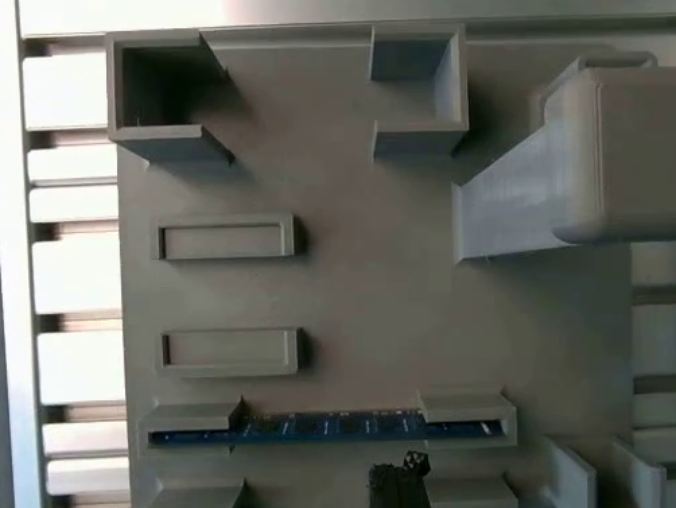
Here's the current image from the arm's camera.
Pixel (77, 387) — depth? Measure in cm.

23.2 cm

In this picture, how far from the camera is pixel (614, 395)? Measure in cm.

22.1 cm

From this vantage point, how far off is pixel (383, 237)? Measure in cm.

22.3 cm

Looking at this photo, what's the depth of pixel (641, 321)? Measure in cm.

22.7 cm

How long would a straight line from pixel (439, 154) to pixel (595, 439) be? Measure in cm.

13.8 cm

